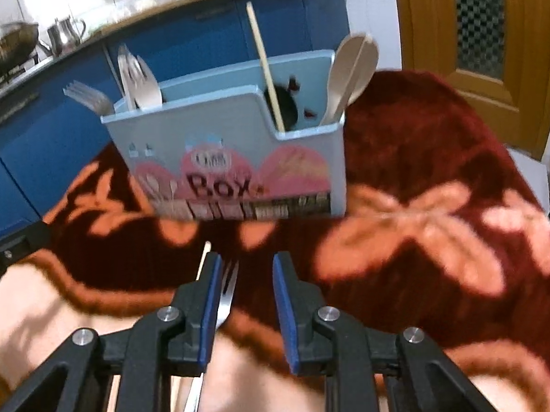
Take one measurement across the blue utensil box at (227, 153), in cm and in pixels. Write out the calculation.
Physical size ≈ 13.0 cm
Edge pixels: (215, 68), (238, 219)
Apparent size = sqrt((238 - 215)^2 + (219 - 68)^2) = 153 px
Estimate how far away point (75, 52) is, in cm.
55.1
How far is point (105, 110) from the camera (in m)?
0.221
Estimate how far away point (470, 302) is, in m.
0.124
